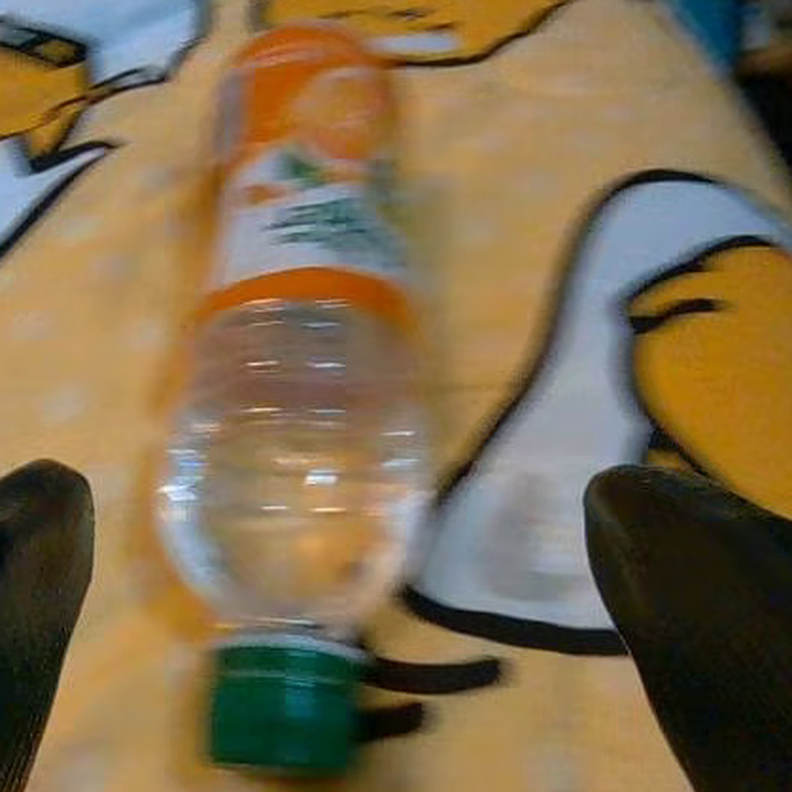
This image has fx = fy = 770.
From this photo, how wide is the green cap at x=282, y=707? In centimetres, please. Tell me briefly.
Width-wise, the green cap at x=282, y=707 comes in at 3 centimetres.

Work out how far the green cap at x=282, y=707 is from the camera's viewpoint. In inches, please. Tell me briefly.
The green cap at x=282, y=707 sits 5 inches from the camera.

